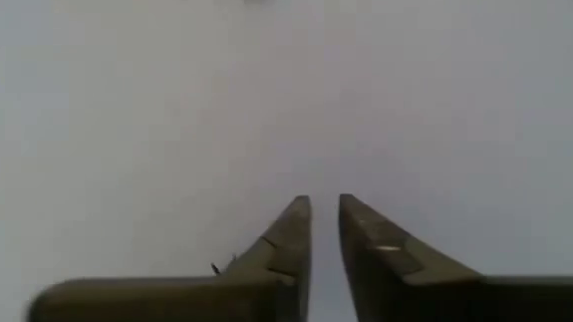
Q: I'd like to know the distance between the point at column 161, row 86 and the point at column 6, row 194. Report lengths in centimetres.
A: Around 7.8 cm.
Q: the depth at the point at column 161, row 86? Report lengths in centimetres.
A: 13.5 cm.
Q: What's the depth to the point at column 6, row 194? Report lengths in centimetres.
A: Its depth is about 13.4 cm.
